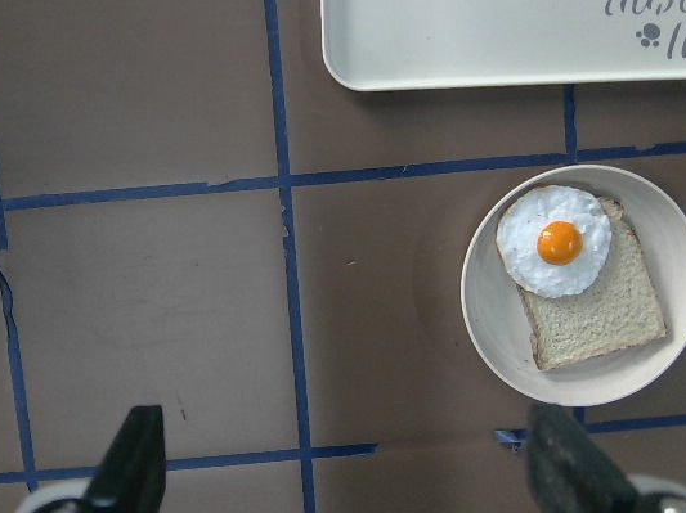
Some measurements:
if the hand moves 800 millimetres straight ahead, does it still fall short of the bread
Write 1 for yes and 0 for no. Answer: 0
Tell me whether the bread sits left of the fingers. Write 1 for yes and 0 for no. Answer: 0
